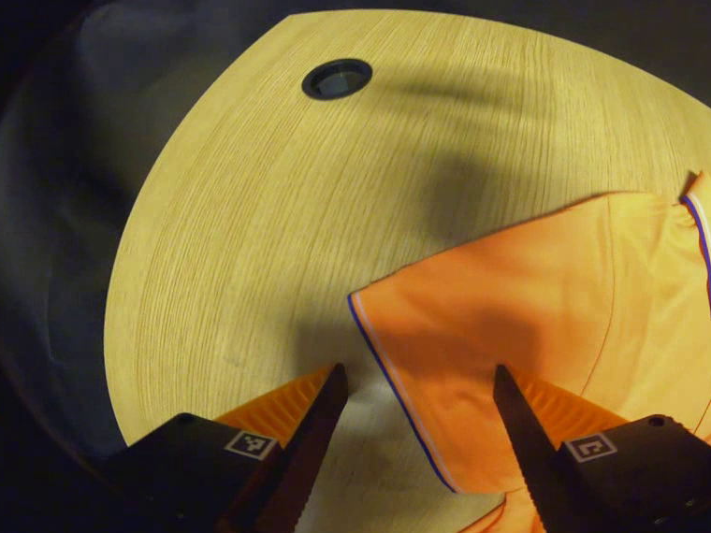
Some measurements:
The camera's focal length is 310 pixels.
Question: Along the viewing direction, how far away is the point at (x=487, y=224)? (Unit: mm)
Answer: 164

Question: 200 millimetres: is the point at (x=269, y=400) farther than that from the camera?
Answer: No.

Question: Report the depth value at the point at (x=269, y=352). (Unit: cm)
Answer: 18.3

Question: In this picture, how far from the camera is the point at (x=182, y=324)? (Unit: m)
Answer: 0.202

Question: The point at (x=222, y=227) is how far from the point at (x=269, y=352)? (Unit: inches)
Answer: 4.1

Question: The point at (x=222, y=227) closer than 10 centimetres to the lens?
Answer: No.

